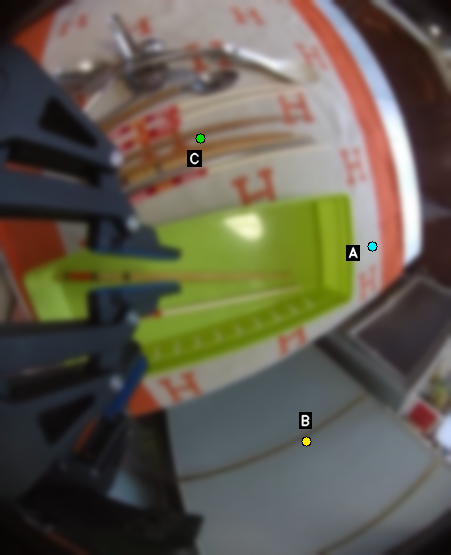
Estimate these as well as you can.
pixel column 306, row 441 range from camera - 37.1cm
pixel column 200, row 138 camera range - 16.4cm
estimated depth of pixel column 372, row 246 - 26.4cm
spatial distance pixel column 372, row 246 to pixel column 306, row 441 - 46.3cm
